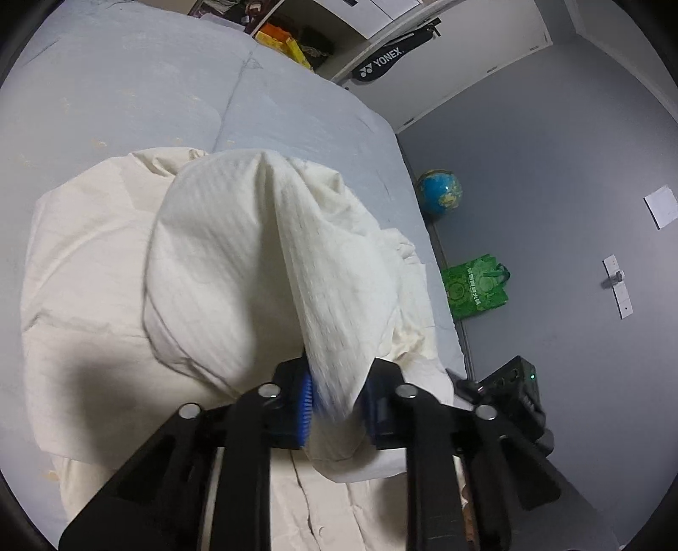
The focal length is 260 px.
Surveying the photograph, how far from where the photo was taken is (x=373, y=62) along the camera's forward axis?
130.8 centimetres

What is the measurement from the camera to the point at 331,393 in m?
0.10

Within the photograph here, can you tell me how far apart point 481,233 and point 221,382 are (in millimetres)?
1669

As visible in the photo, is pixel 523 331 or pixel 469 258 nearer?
pixel 523 331

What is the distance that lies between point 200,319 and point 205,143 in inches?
11.06

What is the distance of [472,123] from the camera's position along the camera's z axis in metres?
1.53

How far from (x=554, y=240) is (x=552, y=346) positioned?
0.59m

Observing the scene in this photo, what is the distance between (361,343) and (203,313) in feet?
0.30

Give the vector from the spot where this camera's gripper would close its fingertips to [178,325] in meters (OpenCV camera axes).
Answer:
(-0.092, -0.007, 0.000)

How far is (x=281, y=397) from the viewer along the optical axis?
8.0 centimetres

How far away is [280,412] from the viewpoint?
0.242ft

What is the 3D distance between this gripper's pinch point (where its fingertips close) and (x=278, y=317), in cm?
3.5

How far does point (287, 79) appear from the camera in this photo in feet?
1.74

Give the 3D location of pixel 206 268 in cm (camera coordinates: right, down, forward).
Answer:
(-7.5, -0.6, 13.7)

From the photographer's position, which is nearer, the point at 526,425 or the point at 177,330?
the point at 177,330

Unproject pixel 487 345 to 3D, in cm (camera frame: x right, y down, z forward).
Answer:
(85.4, 38.1, 128.7)

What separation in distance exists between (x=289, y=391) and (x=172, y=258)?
0.11m

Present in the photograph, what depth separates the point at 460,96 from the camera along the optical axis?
1.58 m

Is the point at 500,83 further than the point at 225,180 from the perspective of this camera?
Yes

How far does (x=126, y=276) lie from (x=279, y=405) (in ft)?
0.49

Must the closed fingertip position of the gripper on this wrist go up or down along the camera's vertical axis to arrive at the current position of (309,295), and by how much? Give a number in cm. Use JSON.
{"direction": "up", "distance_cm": 2.8}

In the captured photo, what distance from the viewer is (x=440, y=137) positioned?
1737 millimetres

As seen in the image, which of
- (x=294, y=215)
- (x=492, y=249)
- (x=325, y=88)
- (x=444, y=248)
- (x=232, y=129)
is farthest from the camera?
(x=444, y=248)

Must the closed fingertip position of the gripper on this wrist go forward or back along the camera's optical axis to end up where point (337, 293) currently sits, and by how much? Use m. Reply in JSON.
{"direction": "back", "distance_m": 0.024}

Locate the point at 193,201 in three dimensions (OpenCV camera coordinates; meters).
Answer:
(-0.086, -0.046, 0.134)

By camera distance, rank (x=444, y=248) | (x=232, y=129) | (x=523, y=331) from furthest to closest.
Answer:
(x=444, y=248) → (x=523, y=331) → (x=232, y=129)

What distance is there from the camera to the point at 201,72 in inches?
12.81
